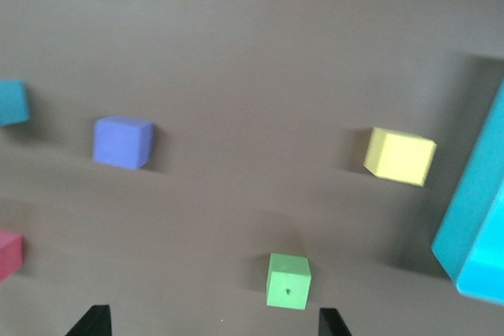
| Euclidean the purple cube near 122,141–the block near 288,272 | 12 inches |
